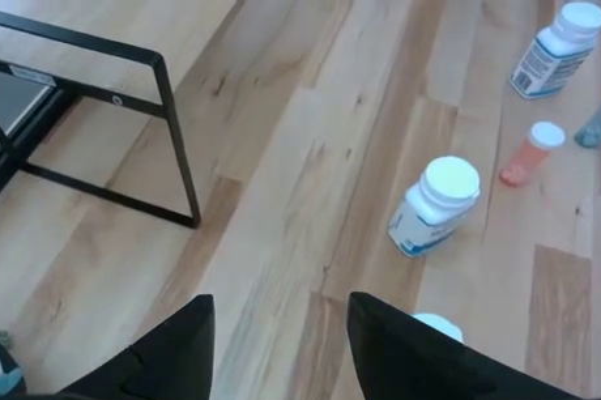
How far does the hand have to reach forward to get level with the small bottle at (546, 136)? In cm, please. 26.7
up or down, gripper frame, gripper line to the small bottle at (546, 136), how far
In cm, please. Count up as positive. 1.6
Exercise: find the lateral displacement from the fingertips to the small bottle at (546, 136). In cm, please. Use signs: + is right. 24.6
